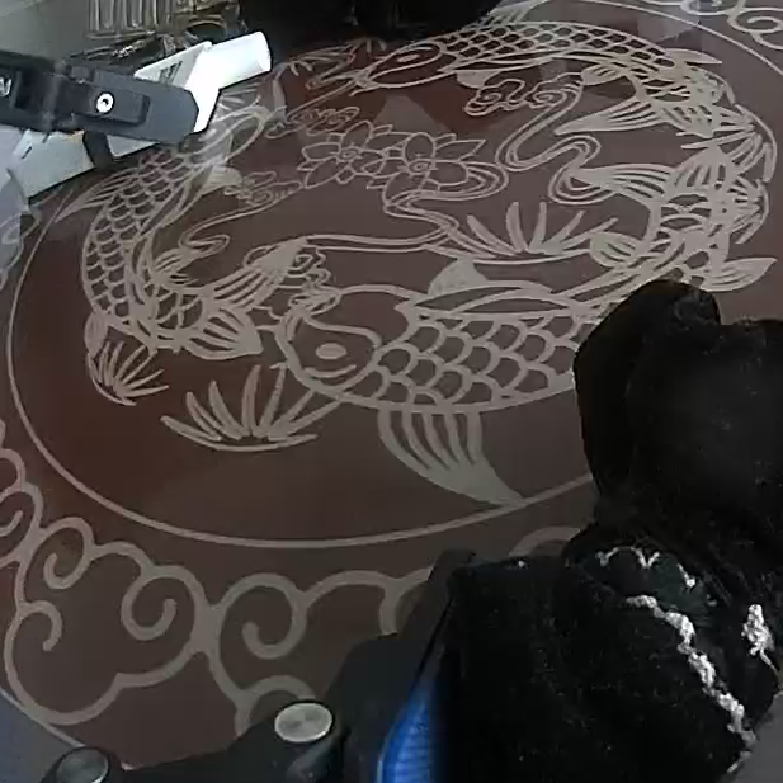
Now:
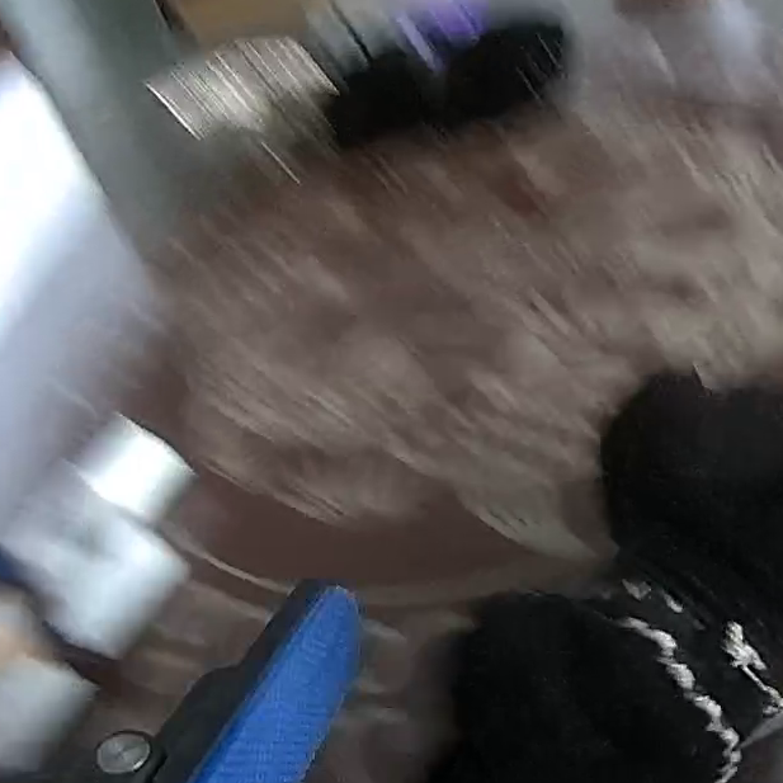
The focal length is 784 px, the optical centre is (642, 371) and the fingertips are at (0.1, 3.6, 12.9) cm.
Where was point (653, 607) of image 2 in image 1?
[663, 580]
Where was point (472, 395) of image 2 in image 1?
[392, 317]
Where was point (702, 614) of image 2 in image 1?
[718, 591]
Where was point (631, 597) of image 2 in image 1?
[638, 567]
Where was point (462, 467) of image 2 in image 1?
[376, 396]
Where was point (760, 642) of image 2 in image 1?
[779, 626]
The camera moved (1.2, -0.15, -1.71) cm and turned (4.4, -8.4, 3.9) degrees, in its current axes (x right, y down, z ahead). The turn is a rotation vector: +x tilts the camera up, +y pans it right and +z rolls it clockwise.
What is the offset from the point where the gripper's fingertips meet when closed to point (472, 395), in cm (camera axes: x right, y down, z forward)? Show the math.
Same point in image 1: (392, 317)
Lens distortion: too large to triangulate
Depth by eye ≈ 19.5 cm
Right of the camera = (x − centre x) × depth ÷ focal length = (472 − 642) × 19.5 ÷ 784 = -4.2 cm
Down from the camera = (y − centre y) × depth ÷ focal length = (395 − 371) × 19.5 ÷ 784 = 0.6 cm
From the fingertips = (right, down, depth) − fingertips = (-4.2, 0.6, 19.5) − (0.1, 3.6, 12.9) = (-4.3, -3.0, 6.6) cm
Would closing now pinch that exact spot? no
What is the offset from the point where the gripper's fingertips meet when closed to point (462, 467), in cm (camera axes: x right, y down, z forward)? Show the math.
Same point in image 1: (376, 396)
Lens distortion: too large to triangulate
Depth by eye ≈ 17.9 cm
Right of the camera = (x − centre x) × depth ÷ focal length = (462 − 642) × 17.9 ÷ 784 = -4.1 cm
Down from the camera = (y − centre y) × depth ÷ focal length = (467 − 371) × 17.9 ÷ 784 = 2.2 cm
From the fingertips = (right, down, depth) − fingertips = (-4.1, 2.2, 17.9) − (0.1, 3.6, 12.9) = (-4.2, -1.4, 5.0) cm
Would closing now pinch that exact spot? no
